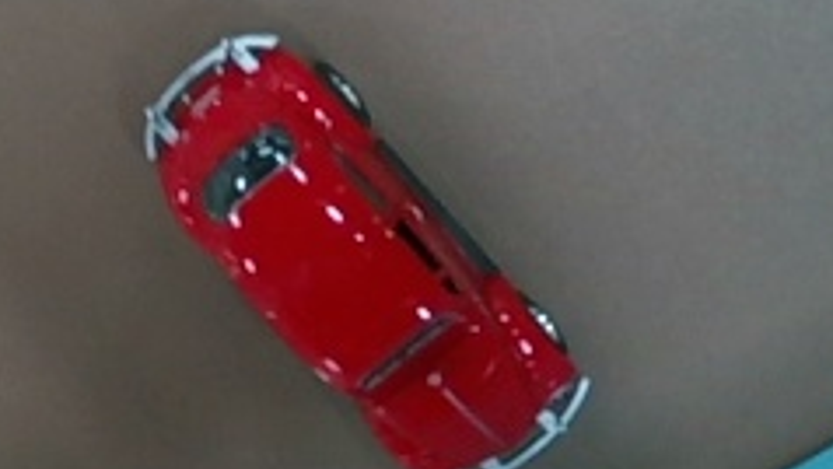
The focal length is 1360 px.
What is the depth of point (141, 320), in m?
0.332
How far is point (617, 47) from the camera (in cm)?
30.2
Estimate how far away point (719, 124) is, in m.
0.302
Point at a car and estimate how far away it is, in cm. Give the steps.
Pixel: (278, 173)
Edge pixels: (186, 67), (535, 454)
Apparent span = √((535 − 186)² + (454 − 67)²) = 521 px
Actual span ≈ 11.9 cm
Distance from the camera = focal length × actual span / apparent span = 1360 × 11.9 / 521 = 31.1 cm
